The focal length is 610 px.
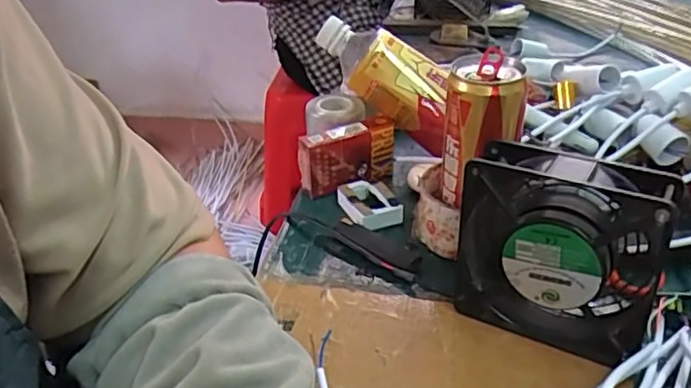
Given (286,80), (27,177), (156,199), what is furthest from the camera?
(286,80)

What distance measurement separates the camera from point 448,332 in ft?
1.376

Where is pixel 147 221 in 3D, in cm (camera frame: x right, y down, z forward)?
(-10.3, 1.4, 32.1)

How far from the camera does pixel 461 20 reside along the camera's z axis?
3.046 feet

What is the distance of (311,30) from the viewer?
1.376m

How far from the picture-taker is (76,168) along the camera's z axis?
0.947ft

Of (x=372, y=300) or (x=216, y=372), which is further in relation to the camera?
(x=372, y=300)

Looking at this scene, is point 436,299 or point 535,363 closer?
point 535,363

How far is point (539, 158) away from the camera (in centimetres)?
38.7

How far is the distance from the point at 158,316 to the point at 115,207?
0.193 feet

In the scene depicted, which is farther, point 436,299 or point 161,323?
point 436,299

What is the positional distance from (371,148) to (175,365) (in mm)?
325

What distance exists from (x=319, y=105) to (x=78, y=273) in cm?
32.9

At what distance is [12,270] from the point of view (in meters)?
0.264

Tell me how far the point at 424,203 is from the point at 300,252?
0.110 metres

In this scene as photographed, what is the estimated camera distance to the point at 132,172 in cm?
32.1

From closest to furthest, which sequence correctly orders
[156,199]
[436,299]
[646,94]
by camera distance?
[156,199]
[436,299]
[646,94]

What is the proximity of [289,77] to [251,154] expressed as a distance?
72.4 cm

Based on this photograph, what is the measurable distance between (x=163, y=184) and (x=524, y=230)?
21.7 centimetres

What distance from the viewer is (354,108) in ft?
1.984

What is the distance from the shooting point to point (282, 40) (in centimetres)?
144.1

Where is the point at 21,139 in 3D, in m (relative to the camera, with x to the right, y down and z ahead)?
(-0.138, -0.023, 0.262)

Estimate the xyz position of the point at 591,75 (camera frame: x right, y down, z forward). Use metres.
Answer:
(0.225, -0.109, 0.563)
